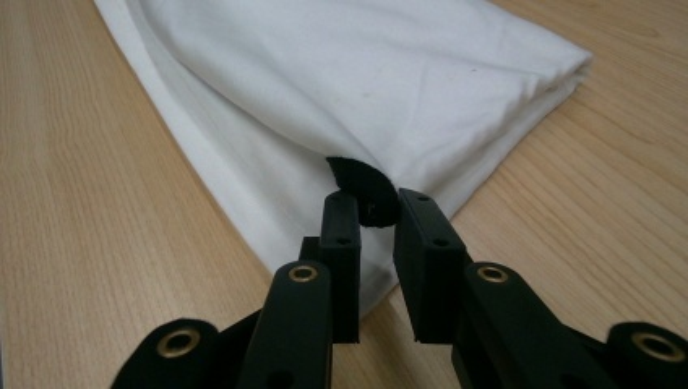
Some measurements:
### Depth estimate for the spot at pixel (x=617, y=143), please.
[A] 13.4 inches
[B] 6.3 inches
[B]

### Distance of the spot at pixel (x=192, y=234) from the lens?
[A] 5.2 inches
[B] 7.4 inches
[A]

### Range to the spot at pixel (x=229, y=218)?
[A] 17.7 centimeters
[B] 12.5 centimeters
[B]

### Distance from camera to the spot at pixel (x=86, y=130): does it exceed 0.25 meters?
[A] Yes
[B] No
[B]

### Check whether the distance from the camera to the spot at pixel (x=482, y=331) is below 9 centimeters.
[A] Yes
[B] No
[A]

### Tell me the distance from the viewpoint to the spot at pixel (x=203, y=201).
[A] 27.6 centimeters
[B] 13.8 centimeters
[B]

